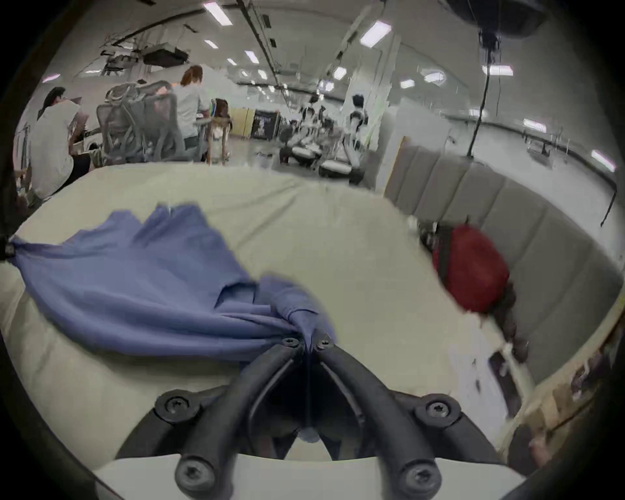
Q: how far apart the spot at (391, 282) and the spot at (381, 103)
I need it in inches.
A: 149.0 in
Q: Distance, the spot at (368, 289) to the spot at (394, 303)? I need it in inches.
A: 2.2 in
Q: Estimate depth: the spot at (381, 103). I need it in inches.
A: 102.8 in
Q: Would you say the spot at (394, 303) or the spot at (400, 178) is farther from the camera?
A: The spot at (400, 178)
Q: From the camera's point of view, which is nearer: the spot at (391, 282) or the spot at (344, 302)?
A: The spot at (344, 302)
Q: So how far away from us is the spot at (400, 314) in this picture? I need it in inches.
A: 11.4 in
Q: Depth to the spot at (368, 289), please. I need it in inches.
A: 13.0 in
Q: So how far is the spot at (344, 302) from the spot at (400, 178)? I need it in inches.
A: 31.6 in
